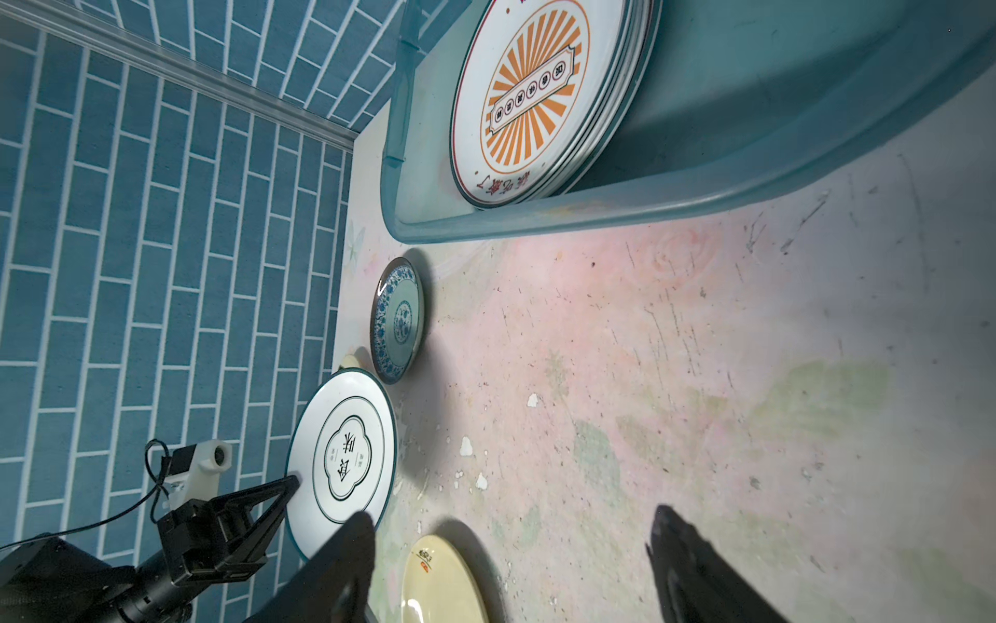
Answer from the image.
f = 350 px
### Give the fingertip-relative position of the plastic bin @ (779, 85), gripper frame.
0.132 metres right, 0.108 metres up, 0.137 metres forward

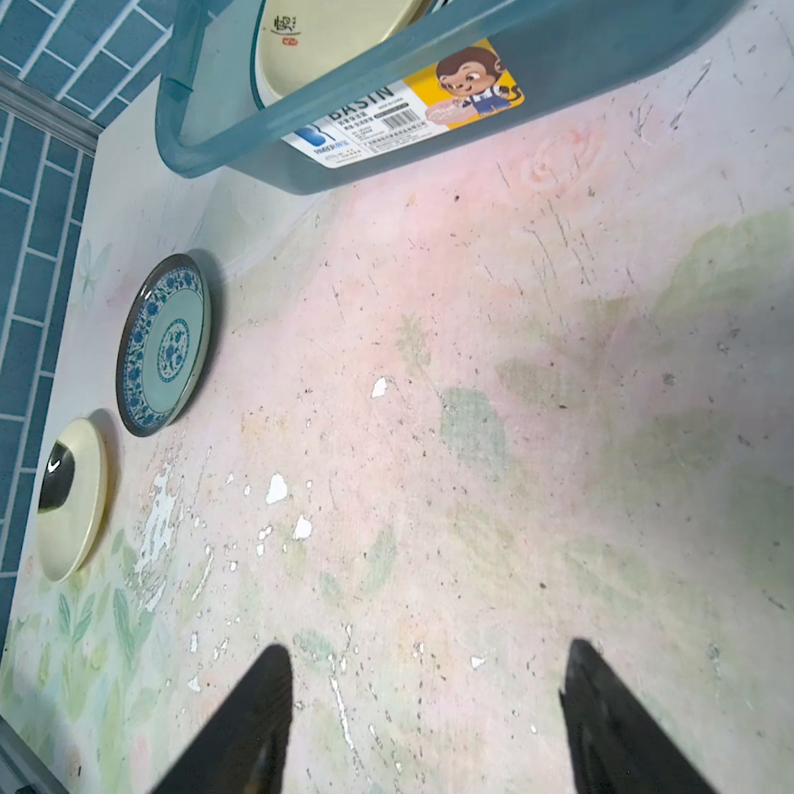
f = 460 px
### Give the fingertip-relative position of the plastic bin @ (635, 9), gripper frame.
0.079 metres right, 0.129 metres up, 0.148 metres forward

